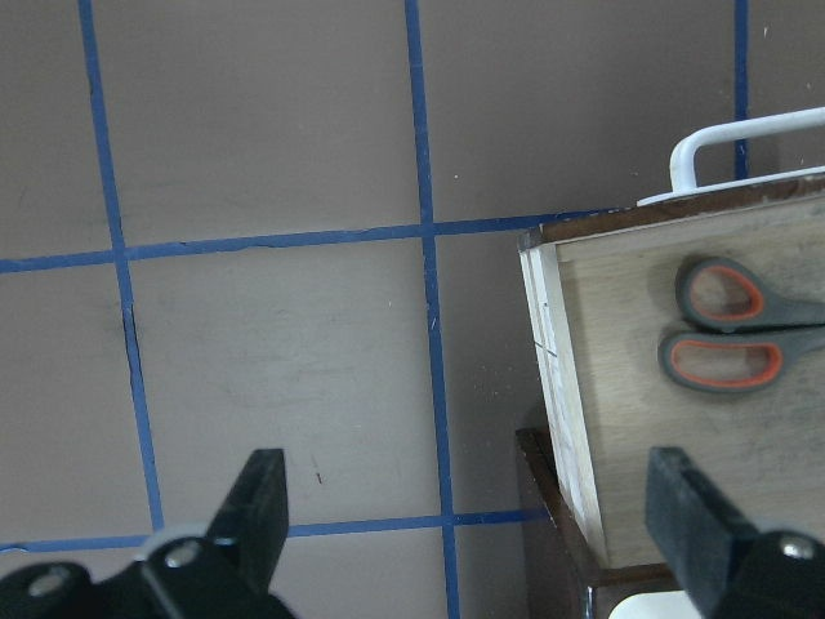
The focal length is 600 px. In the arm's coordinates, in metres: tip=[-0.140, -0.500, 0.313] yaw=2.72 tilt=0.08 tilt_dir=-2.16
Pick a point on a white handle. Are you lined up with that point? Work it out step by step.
White handle: at (683, 174)
Where the gripper would land: (441, 305)
Offset right in the picture: about 0.122 m
Offset up in the picture: about 0.085 m
Picture right, in the arm's axes = (cos(yaw), sin(yaw)) = (cos(2.72), sin(2.72)) = (-0.912, 0.409)
Picture up, in the arm's axes = (-sin(yaw), cos(yaw)) = (-0.409, -0.912)
Move = offset right * picture right + offset up * picture up = 0.122 * (-0.912, 0.409) + 0.085 * (-0.409, -0.912) = (-0.146, -0.028) m
Goal = tip + move = (-0.140, -0.500) + (-0.146, -0.028) = (-0.286, -0.528) m
Length of the move = sqrt((-0.146)^2 + (-0.028)^2) = 0.149 m
Lined up (within 0.02 m)? 0.149 >= 0.02, so no
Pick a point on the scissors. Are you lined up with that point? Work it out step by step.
Scissors: at (766, 329)
Where the gripper would land: (441, 305)
Offset right in the picture: about 0.184 m
Offset up in the picture: about -0.001 m
Picture right, in the arm's axes = (cos(yaw), sin(yaw)) = (cos(2.72), sin(2.72)) = (-0.912, 0.409)
Picture up, in the arm's axes = (-sin(yaw), cos(yaw)) = (-0.409, -0.912)
Move = offset right * picture right + offset up * picture up = 0.184 * (-0.912, 0.409) + (-0.001) * (-0.409, -0.912) = (-0.167, 0.076) m
Goal = tip + move = (-0.140, -0.500) + (-0.167, 0.076) = (-0.307, -0.424) m
Length of the move = sqrt((-0.167)^2 + 0.076^2) = 0.183 m
Lined up (within 0.02 m)? 0.183 >= 0.02, so no
